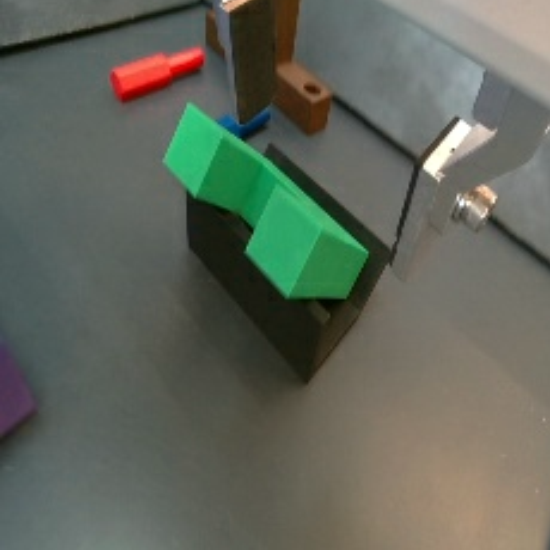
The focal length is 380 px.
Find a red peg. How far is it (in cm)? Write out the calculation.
Location: (147, 75)
Endpoints: (112, 86), (205, 55)
Size in pixels = √((205 − 112)² + (86 − 55)²) = 98 px
True size ≈ 10.3 cm
Depth = focal length × true size ÷ size in pixels = 380 × 10.3 ÷ 98 = 39.9 cm
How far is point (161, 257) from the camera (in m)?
0.27
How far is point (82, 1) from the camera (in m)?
0.42
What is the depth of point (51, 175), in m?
0.30
